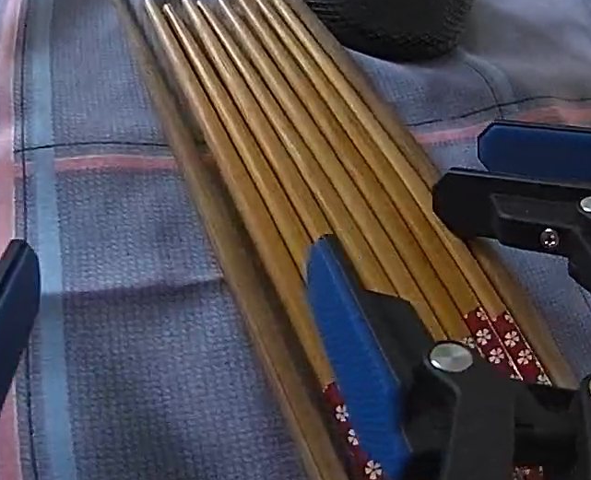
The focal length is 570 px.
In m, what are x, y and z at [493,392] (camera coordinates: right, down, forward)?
(0.030, 0.024, 0.079)

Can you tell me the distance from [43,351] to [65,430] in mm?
20

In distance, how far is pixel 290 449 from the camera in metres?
0.13

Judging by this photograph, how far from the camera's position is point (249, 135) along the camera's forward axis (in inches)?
6.62

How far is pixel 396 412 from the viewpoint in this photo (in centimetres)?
8.2

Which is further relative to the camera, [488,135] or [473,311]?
[488,135]

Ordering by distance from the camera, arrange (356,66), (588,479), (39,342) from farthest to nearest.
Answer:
1. (356,66)
2. (39,342)
3. (588,479)

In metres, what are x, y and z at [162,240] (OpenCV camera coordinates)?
(-0.035, 0.001, 0.147)

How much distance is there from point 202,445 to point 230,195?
0.07m

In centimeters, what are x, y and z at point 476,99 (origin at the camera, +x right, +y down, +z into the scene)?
(6.9, -4.9, 20.2)

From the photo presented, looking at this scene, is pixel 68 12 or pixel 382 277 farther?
pixel 68 12

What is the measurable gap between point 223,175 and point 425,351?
0.09 metres

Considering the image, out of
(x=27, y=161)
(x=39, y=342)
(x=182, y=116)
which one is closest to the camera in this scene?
(x=39, y=342)

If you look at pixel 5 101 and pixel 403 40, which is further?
pixel 403 40

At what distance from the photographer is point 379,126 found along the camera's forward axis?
0.18 metres

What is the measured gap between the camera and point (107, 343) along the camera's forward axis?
130 mm

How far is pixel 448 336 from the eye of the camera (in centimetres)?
14.8

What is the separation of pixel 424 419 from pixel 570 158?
0.12 metres

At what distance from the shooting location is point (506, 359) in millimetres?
148

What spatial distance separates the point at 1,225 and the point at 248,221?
6.7 centimetres

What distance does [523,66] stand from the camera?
0.22m

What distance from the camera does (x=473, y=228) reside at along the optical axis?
0.521 ft

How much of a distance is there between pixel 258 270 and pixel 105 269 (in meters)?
0.04
